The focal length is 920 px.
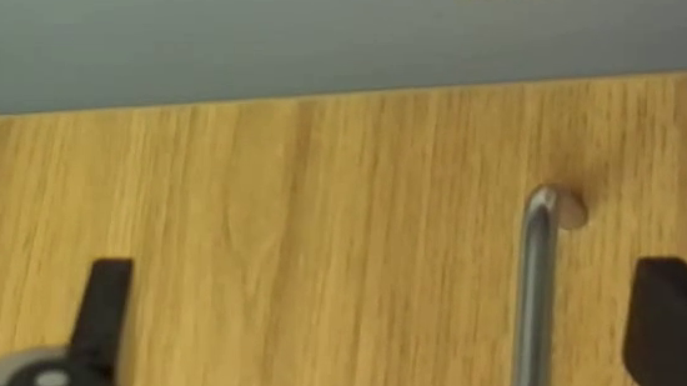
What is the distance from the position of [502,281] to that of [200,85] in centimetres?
56.9

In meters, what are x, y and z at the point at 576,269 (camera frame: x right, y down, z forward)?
(0.056, 0.018, 0.236)

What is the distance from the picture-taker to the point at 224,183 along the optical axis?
0.279 metres

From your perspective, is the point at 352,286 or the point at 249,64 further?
the point at 249,64

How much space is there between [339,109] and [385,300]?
58mm

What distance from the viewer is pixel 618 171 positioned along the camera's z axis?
23.7 cm

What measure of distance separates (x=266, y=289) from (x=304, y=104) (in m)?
0.056

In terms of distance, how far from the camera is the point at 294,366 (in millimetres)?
255

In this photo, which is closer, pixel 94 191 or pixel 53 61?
pixel 94 191

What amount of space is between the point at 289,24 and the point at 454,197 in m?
0.523

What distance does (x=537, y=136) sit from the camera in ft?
0.810

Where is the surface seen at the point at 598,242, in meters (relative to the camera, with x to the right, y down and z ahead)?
(0.061, 0.012, 0.236)

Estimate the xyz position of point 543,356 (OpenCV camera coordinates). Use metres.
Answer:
(0.045, 0.037, 0.219)

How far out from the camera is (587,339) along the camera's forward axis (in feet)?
0.757

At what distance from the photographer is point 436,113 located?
0.848ft

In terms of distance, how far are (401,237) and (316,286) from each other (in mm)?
27

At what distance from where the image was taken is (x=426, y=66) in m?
0.686

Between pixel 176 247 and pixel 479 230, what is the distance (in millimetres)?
93

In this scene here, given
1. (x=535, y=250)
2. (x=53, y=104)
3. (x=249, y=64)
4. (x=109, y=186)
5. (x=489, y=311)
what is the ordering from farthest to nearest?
(x=53, y=104)
(x=249, y=64)
(x=109, y=186)
(x=489, y=311)
(x=535, y=250)

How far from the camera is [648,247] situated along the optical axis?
231mm

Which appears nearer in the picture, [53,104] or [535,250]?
[535,250]

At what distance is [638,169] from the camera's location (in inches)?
9.29

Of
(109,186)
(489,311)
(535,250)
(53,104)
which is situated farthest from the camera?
(53,104)
